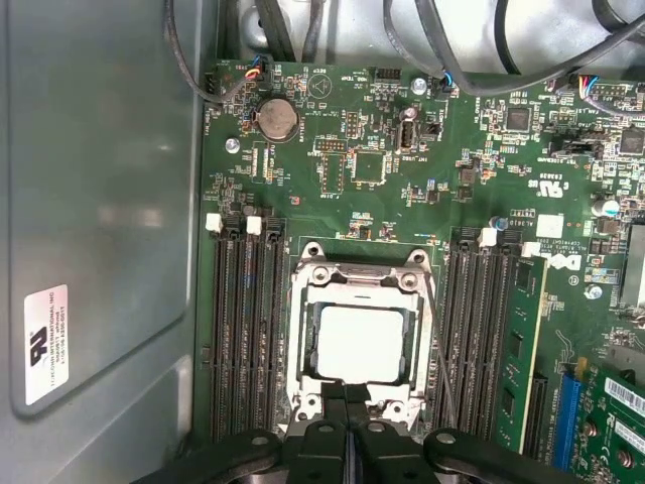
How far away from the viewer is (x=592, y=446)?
0.632 feet

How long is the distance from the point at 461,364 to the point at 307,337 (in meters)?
0.085

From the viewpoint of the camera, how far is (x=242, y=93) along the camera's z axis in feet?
0.689

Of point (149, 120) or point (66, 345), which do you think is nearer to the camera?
point (66, 345)

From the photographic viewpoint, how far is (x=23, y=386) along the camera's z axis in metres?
0.104

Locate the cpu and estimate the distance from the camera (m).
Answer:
[361, 343], 0.212 m

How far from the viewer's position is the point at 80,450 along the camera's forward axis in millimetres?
131

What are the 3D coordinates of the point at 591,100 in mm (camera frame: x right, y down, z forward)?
(126, -69, 185)

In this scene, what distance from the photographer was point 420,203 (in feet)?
0.693

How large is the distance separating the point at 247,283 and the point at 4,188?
0.440 feet

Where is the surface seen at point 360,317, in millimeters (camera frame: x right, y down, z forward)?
(20, 37, 211)

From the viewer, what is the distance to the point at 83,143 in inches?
4.73

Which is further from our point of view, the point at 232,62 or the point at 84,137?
the point at 232,62

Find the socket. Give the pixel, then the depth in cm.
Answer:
(359, 274), 21.1 cm

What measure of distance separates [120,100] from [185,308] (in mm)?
113

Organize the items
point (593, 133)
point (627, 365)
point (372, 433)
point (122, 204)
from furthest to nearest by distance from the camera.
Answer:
1. point (593, 133)
2. point (627, 365)
3. point (122, 204)
4. point (372, 433)

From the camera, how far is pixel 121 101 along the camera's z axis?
139mm

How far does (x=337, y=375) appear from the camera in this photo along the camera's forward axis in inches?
8.45

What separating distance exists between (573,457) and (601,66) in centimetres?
20.7
